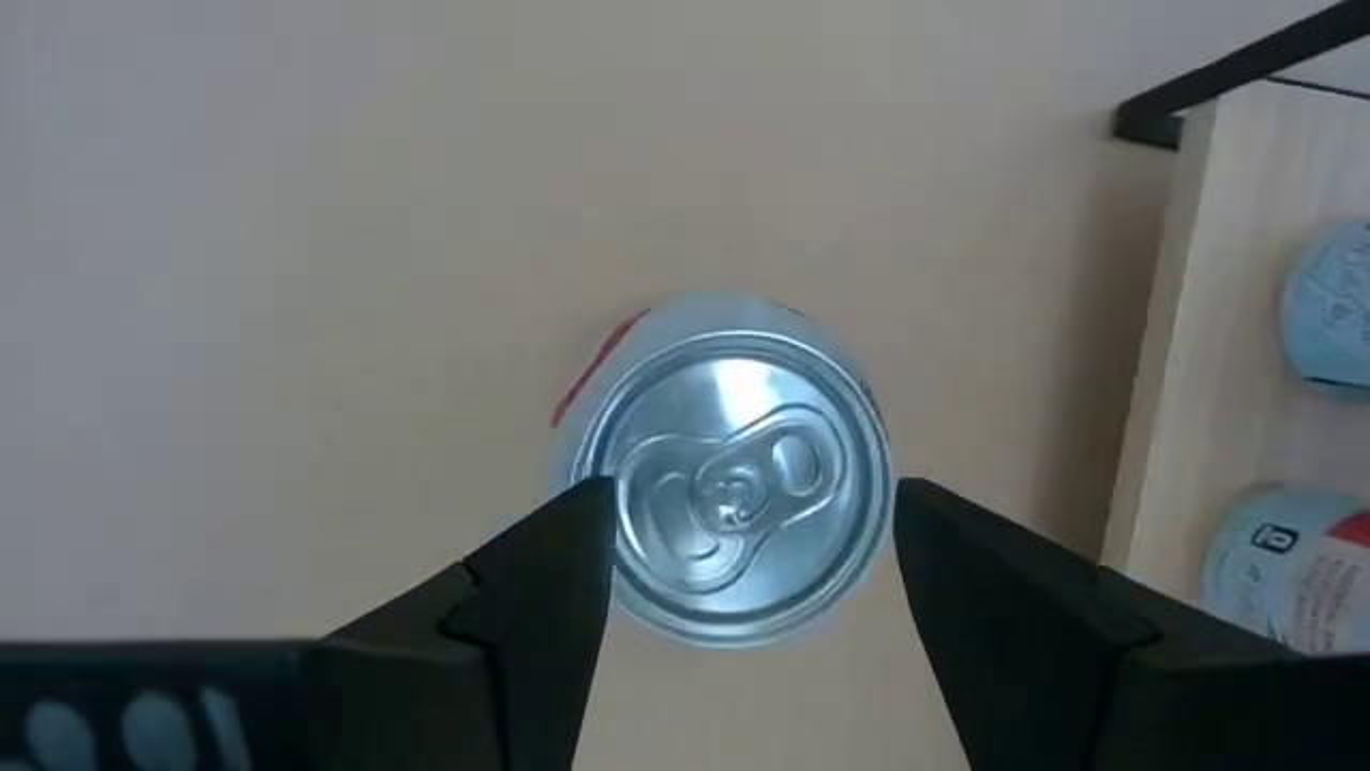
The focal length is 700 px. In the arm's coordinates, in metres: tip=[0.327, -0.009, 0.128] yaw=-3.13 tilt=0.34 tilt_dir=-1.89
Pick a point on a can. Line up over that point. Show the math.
Can: at (720, 414)
Going straight down, the gripper lands at: (751, 498)
Offset right in the picture ≈ -0.005 m
Offset up in the picture ≈ 0.014 m
Picture right, in the arm's axes = (cos(yaw), sin(yaw)) = (cos(-3.13), sin(-3.13)) = (-1.000, -0.012)
Picture up, in the arm's axes = (-sin(yaw), cos(yaw)) = (0.012, -1.000)
Move = offset right × picture right + offset up × picture up = -0.005 × (-1.000, -0.012) + 0.014 × (0.012, -1.000) = (0.005, -0.014) m
New position = tip + move = (0.327, -0.009) + (0.005, -0.014) = (0.332, -0.023) m
Length of the move = √(0.005² + (-0.014)²) = 0.015 m
Lined up already (within 0.02 m)? 0.015 < 0.02, so yes
